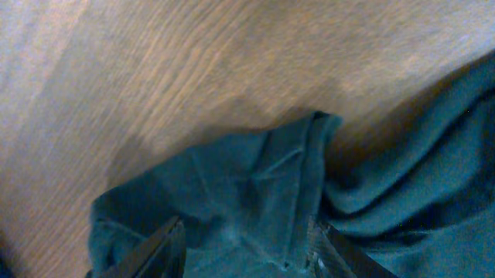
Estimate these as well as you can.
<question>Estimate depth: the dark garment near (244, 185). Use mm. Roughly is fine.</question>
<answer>The depth is 143 mm.</answer>
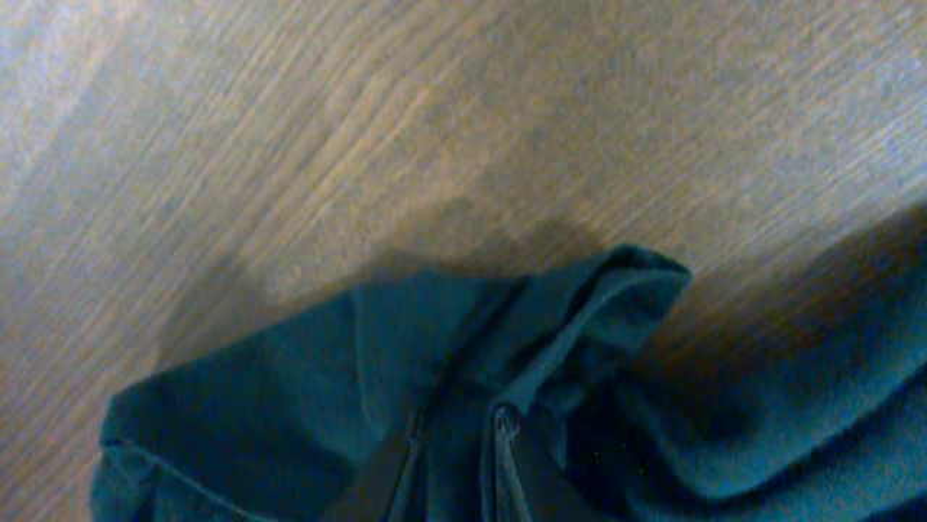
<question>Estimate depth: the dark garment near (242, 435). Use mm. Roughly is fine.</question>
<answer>The depth is 137 mm.</answer>
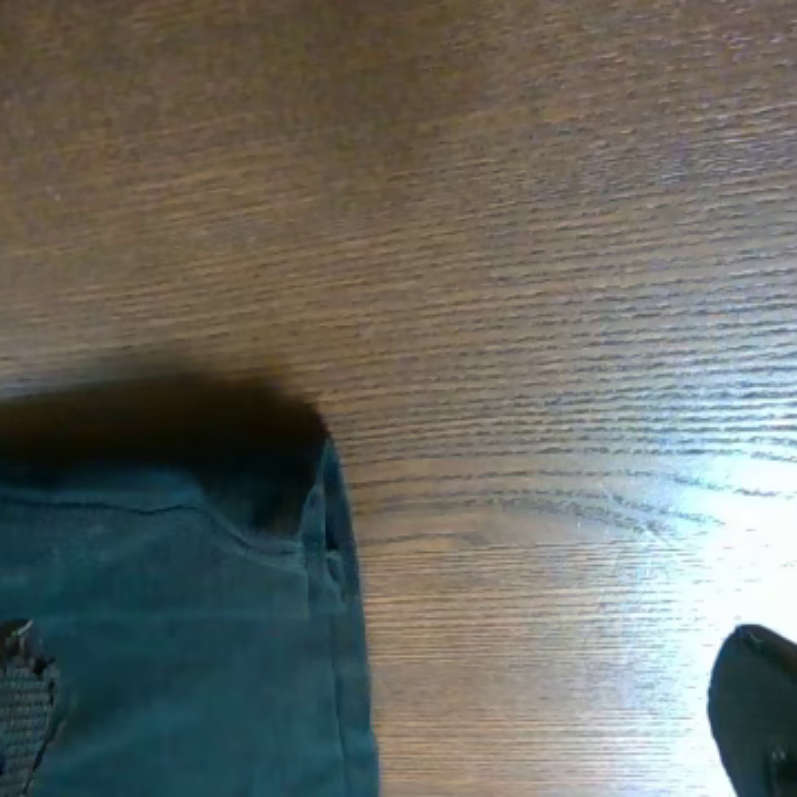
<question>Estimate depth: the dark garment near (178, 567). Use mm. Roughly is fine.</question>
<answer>The depth is 208 mm.</answer>
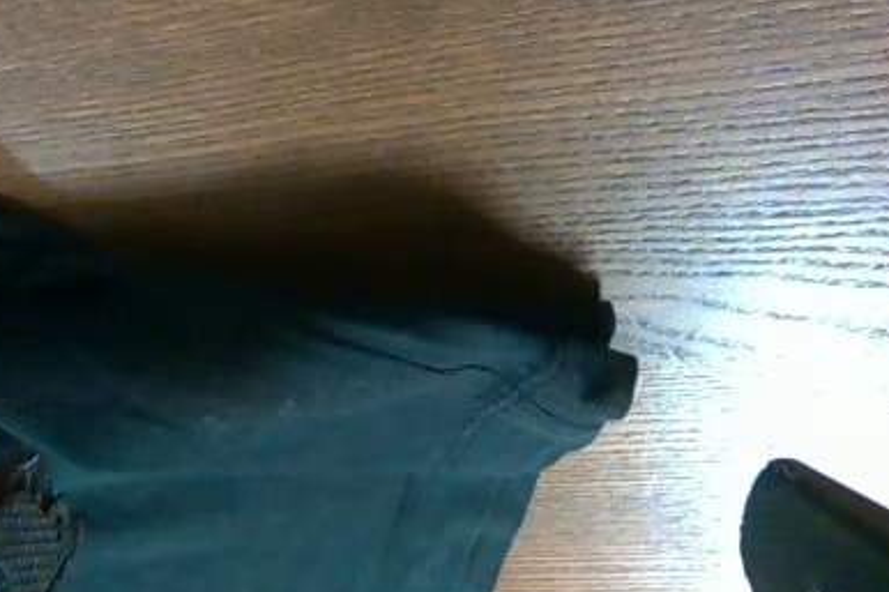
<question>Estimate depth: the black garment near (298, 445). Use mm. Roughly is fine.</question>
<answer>The depth is 202 mm.</answer>
